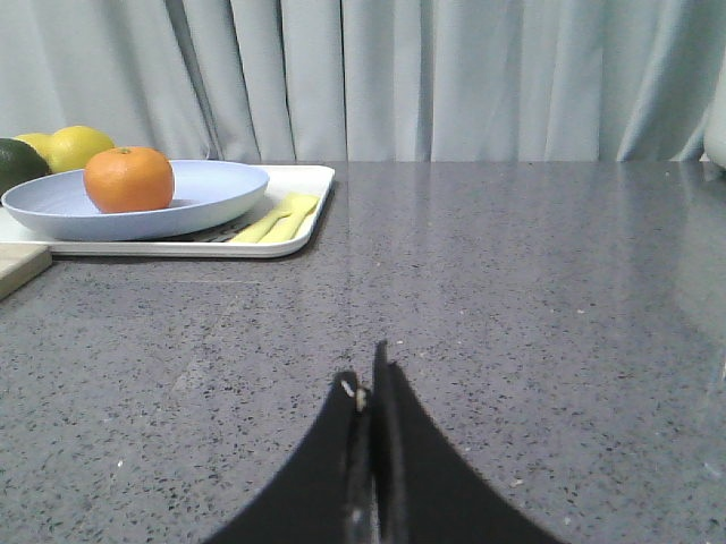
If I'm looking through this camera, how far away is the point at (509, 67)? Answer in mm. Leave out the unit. 695
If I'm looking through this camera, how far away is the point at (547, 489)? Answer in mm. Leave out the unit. 219
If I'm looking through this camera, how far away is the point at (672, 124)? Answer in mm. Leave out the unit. 705
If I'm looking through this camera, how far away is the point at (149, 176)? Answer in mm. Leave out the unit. 479
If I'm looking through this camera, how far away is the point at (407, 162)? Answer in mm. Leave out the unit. 735
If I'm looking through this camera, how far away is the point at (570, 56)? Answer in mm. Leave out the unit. 664
